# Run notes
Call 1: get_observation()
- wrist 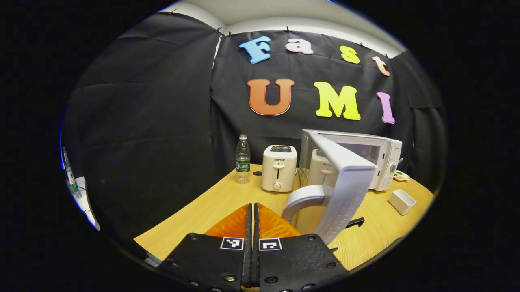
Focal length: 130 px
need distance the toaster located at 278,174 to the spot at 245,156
Approximately 14.7cm
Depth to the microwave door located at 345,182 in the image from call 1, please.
Approximately 8.3cm
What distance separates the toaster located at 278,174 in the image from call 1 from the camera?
Approximately 41.8cm
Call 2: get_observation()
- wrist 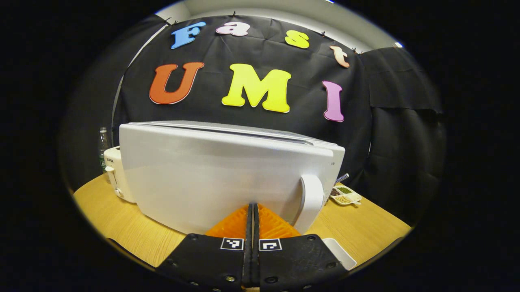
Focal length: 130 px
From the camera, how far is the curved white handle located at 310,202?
Approximately 11.4cm
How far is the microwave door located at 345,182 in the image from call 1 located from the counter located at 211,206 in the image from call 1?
Approximately 34.3cm
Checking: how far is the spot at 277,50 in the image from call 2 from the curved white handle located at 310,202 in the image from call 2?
Approximately 86.2cm
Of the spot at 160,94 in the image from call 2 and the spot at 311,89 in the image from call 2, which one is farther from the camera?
The spot at 311,89 in the image from call 2
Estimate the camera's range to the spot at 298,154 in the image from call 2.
Approximately 13.2cm
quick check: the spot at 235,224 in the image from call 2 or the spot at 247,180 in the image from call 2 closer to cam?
The spot at 235,224 in the image from call 2
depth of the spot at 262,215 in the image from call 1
Approximately 11.1cm
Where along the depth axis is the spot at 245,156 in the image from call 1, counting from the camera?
Approximately 48.1cm
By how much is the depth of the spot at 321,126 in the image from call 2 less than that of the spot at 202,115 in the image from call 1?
9.6cm
